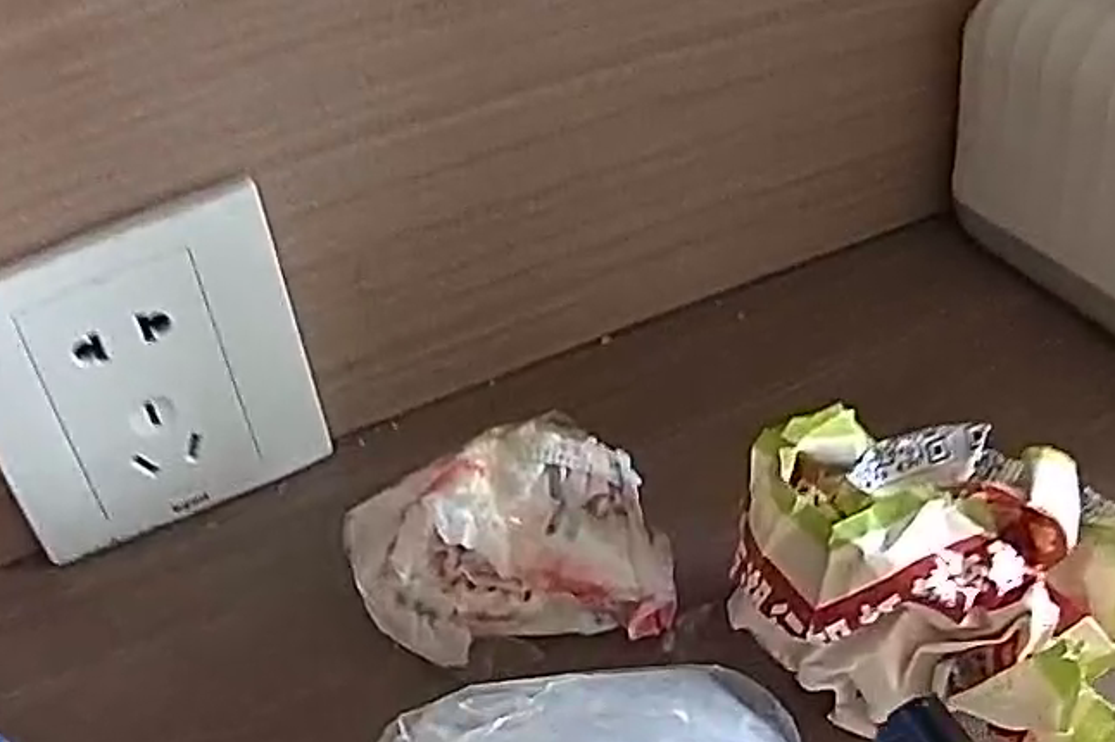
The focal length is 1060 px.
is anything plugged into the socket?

no, nothing is plugged into it.

Do you know how wide the white crumpled wrapper @ (516, 532) is? Report lengths in centimetres. Digits only.

4.5

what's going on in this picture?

some crumpled wrappers and a piece of clear plastic are lying on a brown wooden surface, next to a wood-look panel with a power socket.

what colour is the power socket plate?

white

what length is the white crumpled wrapper @ (516, 532)
Report lengths in centimetres. Digits only.

6.3

what is distance of the object @ (126, 368) to the camera
Report lengths in centimetres. Digits only.

25.3

Depth to the green-and-red crumpled wrapper @ (946, 575), please. Report lengths in centimetres. Digits only.

15.8

